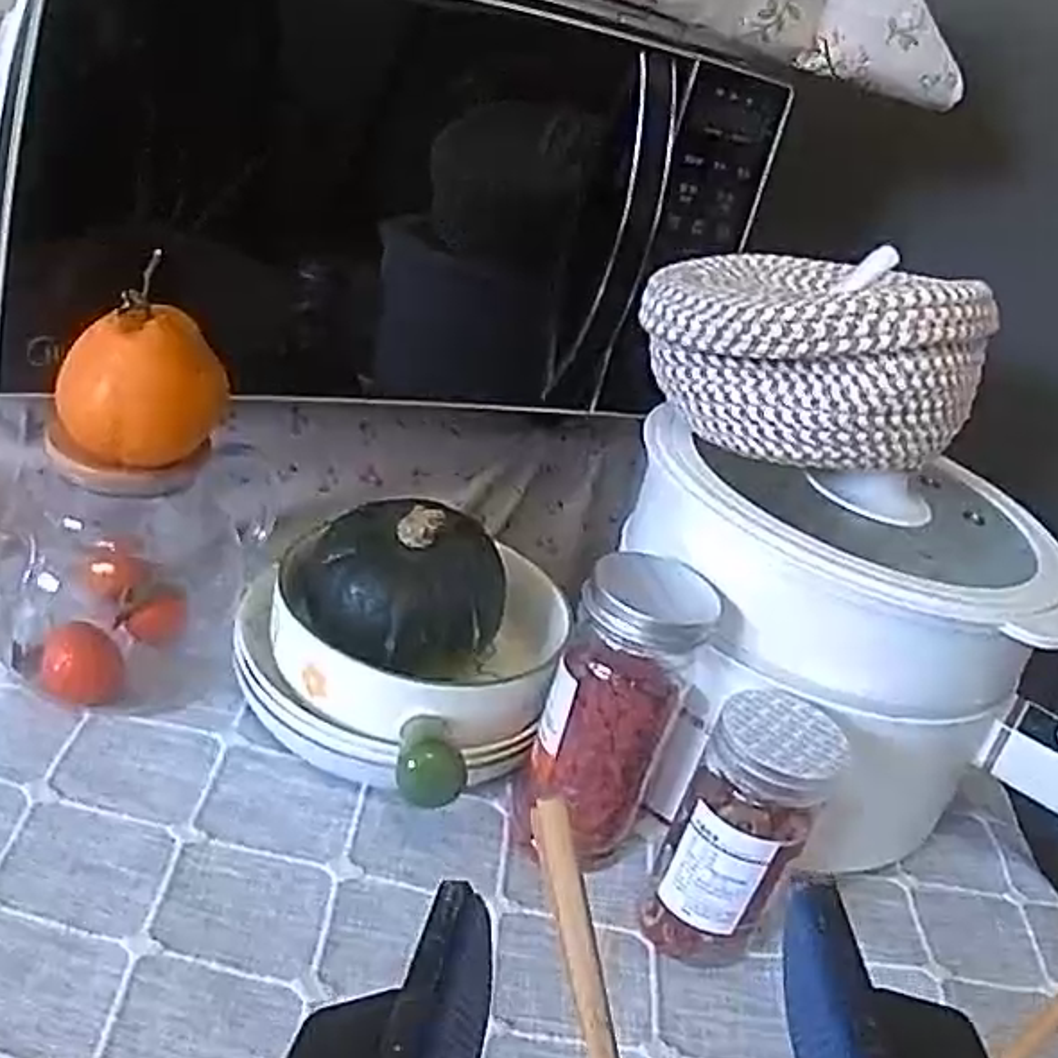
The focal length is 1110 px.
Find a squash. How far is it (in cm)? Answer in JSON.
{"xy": [400, 585], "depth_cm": 52.3}
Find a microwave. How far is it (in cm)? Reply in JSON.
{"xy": [400, 173], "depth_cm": 55.8}
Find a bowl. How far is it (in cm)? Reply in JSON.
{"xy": [361, 698], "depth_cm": 49.5}
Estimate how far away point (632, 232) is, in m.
0.639
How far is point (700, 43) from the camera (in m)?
0.599
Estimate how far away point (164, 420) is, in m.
0.460
